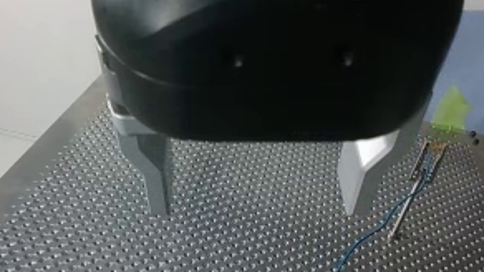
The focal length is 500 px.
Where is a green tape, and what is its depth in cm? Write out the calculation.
Pixel: (454, 108)
Opposite edges: (446, 128), (461, 93)
Span in pixels = sqrt((461 - 446)^2 + (128 - 93)^2) = 38 px
Actual span ≈ 7.7 cm
Depth = focal length * actual span / span in pixels = 500 * 7.7 / 38 = 101.3 cm
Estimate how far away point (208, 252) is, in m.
0.693
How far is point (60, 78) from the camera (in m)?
1.758
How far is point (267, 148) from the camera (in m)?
0.914
